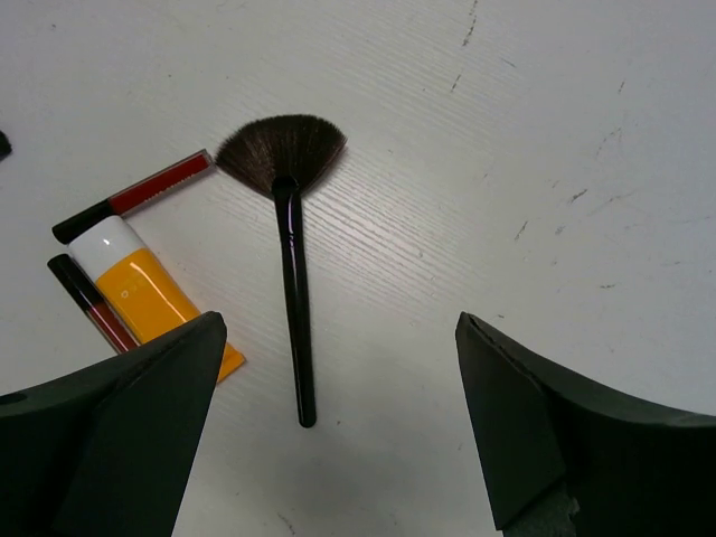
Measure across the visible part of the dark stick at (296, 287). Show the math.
Real span ≈ 14.7 cm
Edge pixels: (284, 178), (313, 424)
Span in the image = √((313 − 284)² + (424 − 178)²) = 248 px
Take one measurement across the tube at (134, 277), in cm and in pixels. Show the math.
Real span ≈ 3.5 cm
Edge pixels: (107, 299), (156, 261)
Span in the image = √((156 − 107)² + (299 − 261)²) = 62 px
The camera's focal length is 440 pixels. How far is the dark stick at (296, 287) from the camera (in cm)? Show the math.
Depth = focal length × real span ÷ span in the image = 440 × 14.7 ÷ 248 = 26.1 cm
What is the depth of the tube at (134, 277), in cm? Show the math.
Depth = focal length × real span ÷ span in the image = 440 × 3.5 ÷ 62 = 24.8 cm
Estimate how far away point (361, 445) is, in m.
0.265
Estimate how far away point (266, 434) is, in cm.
26.4
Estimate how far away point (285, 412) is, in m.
0.265
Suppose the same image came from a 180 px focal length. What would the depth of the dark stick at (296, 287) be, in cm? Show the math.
Depth = focal length × real span ÷ span in the image = 180 × 14.7 ÷ 248 = 10.7 cm
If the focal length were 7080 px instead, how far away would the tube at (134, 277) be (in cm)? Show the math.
Depth = focal length × real span ÷ span in the image = 7080 × 3.5 ÷ 62 = 399.7 cm
